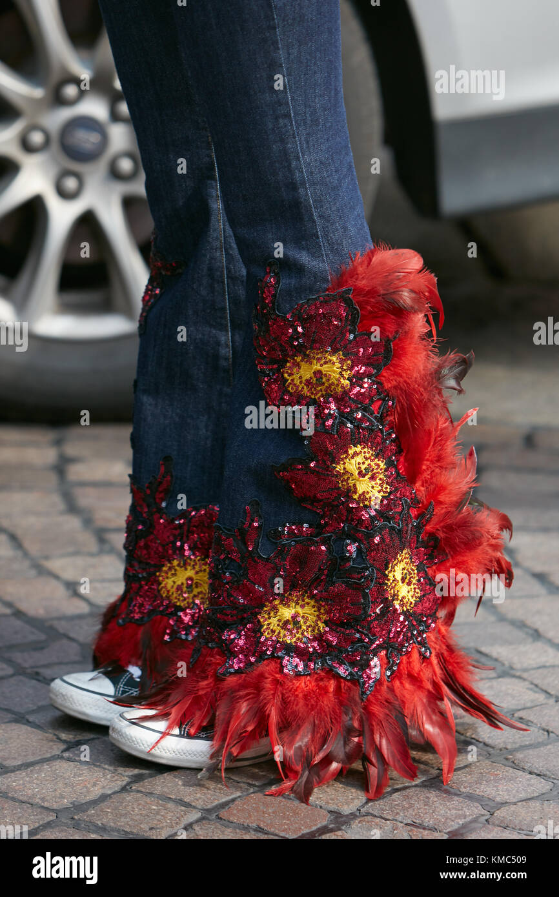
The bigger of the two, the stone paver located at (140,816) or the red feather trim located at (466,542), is the red feather trim.
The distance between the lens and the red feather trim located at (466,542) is 1.5 m.
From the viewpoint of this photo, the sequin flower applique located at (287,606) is 1.5 m away.
